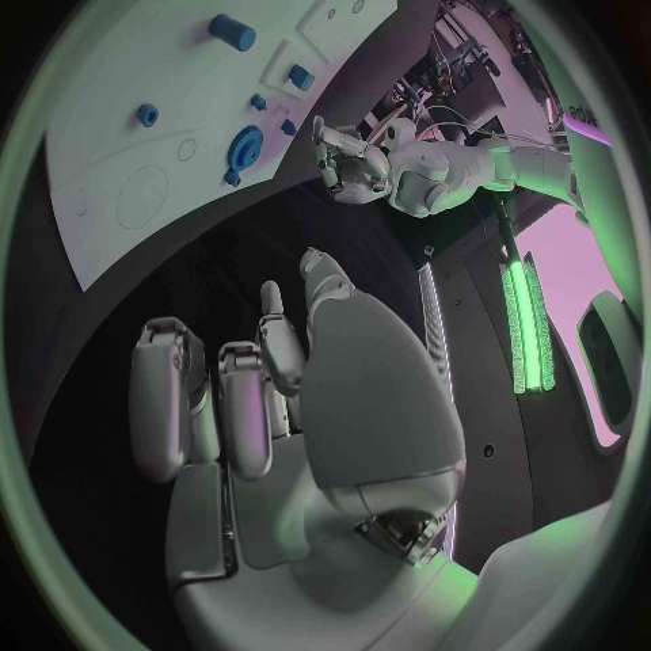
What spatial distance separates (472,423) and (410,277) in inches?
60.82

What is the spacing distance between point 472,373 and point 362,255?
4.236 ft

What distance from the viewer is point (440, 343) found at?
1.663 metres

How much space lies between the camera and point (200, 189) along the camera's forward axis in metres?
0.197

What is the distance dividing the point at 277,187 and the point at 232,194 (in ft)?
0.678

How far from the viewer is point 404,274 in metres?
2.049

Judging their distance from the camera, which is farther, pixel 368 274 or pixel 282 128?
pixel 368 274

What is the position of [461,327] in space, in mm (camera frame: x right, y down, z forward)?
(1451, 19, 1559)

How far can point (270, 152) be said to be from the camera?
28.1 cm

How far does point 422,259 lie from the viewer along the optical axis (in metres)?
2.333

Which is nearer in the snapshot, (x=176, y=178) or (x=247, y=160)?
(x=176, y=178)

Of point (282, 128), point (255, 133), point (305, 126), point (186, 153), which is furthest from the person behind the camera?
point (305, 126)

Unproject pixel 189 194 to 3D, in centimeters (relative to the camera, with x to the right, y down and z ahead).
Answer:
(-17.7, -14.1, 18.4)

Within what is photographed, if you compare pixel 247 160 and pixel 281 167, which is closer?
pixel 247 160

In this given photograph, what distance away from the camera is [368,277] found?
1.446 metres

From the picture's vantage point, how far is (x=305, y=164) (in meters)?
0.496

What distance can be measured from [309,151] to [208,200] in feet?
1.162

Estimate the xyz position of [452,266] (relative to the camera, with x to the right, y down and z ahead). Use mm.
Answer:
(1772, -635, 2049)

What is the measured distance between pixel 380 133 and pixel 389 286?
44.09 inches

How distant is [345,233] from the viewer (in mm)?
1409

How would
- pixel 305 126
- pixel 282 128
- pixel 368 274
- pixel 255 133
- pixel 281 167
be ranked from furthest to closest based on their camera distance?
pixel 368 274, pixel 281 167, pixel 305 126, pixel 282 128, pixel 255 133

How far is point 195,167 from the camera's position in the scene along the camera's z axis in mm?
162

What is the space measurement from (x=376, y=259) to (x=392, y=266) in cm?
33.4
